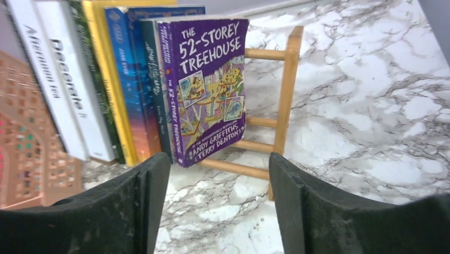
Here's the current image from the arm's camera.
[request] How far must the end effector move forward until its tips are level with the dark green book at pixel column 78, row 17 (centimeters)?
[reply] Roughly 16.9cm
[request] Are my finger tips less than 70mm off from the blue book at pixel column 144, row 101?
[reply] No
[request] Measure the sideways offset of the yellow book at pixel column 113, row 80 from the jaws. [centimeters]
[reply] Left 13.1cm
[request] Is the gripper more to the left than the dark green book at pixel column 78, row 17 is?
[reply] No
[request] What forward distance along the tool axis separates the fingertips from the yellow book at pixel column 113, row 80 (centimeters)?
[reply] Roughly 14.1cm
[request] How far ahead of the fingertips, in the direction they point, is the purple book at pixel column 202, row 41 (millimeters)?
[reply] Roughly 180mm
